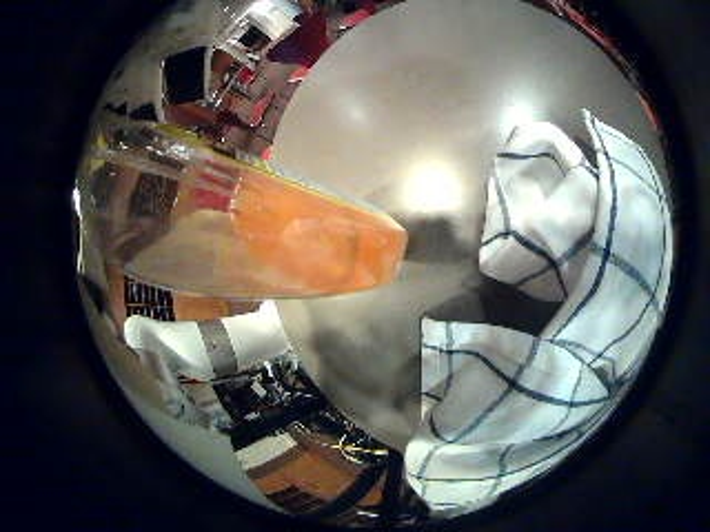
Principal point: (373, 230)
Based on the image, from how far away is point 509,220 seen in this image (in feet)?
0.279

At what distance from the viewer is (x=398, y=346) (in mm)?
118

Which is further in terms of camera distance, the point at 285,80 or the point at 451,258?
the point at 285,80

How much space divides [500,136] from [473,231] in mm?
85

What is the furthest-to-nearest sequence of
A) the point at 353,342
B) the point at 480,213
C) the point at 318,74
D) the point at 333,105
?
the point at 318,74 > the point at 333,105 > the point at 353,342 > the point at 480,213

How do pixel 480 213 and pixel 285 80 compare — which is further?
pixel 285 80

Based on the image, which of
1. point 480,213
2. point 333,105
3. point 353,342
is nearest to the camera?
point 480,213

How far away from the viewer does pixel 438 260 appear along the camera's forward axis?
11.8 cm

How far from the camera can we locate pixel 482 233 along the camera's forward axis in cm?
10.8

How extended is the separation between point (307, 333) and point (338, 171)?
0.609 ft

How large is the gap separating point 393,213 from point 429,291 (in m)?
0.068

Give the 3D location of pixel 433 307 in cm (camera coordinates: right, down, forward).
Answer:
(4.3, 6.4, 11.3)

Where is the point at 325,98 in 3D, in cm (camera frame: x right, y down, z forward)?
(-7.9, -19.0, 21.4)

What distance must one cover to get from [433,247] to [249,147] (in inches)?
112.38

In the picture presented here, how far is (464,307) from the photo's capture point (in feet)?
0.340

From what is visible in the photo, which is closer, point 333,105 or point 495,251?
point 495,251

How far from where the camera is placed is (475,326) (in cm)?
8.2

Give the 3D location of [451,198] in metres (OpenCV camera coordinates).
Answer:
(0.058, -0.018, 0.121)

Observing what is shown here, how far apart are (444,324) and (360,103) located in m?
0.241

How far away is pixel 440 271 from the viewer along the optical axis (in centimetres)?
11.6

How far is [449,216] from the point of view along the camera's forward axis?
120mm

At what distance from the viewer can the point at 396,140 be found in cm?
15.0
